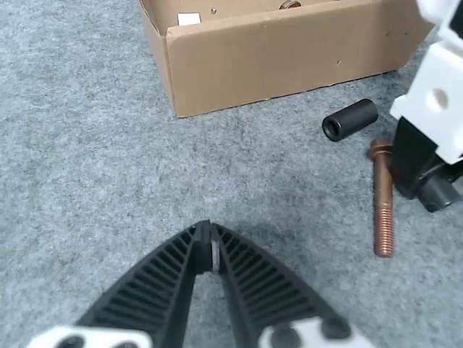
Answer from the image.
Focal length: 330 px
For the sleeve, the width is 0.017 meters.
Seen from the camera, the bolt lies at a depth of 0.190 meters.
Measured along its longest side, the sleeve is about 0.037 meters.
